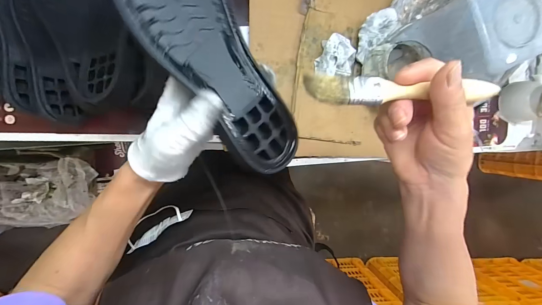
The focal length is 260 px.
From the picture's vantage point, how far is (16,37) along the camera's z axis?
0.32 meters

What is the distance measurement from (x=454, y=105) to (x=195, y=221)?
1.029 ft

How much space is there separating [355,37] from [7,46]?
0.46m

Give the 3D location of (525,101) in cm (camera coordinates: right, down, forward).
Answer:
(42.4, -8.5, 43.9)

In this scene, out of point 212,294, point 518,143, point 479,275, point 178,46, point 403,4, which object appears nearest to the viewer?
point 212,294

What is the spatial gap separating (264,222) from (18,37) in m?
0.39

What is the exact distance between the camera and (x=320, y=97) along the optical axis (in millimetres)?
188

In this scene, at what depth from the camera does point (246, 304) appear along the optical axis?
18.1 centimetres

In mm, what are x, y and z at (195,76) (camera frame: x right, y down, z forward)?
(-57, -57, 199)

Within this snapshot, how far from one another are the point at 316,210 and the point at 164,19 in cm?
121.0

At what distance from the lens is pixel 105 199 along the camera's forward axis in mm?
252

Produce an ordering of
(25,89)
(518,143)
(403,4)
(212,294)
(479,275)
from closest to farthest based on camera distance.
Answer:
1. (212,294)
2. (25,89)
3. (403,4)
4. (518,143)
5. (479,275)

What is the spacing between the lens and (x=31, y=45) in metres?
0.32

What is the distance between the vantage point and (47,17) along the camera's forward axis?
1.029ft

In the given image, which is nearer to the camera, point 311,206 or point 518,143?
point 518,143

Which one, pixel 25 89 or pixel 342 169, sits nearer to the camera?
pixel 25 89

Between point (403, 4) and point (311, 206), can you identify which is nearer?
point (403, 4)

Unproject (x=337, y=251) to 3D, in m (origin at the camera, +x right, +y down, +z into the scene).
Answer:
(0.320, 0.473, 1.265)

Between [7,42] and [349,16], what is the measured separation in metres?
0.45

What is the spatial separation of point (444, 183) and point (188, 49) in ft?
0.78

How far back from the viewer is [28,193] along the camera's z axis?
2.956 feet

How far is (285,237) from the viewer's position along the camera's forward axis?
0.38 m

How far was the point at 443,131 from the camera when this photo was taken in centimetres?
19.6
